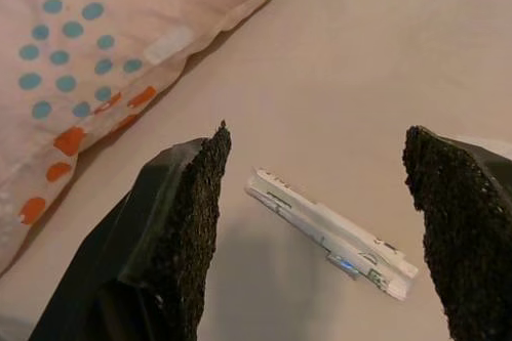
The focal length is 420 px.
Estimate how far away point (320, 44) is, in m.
0.413
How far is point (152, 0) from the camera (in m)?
0.362
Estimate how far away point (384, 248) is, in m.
0.294
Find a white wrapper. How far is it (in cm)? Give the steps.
Location: (332, 235)
Edges: (246, 185), (411, 284)
Size in pixels = sqrt((411 - 246)^2 + (284 - 185)^2) = 192 px
Physical size ≈ 14.6 cm
Distance from the camera = focal length * physical size / size in pixels = 420 * 14.6 / 192 = 31.9 cm
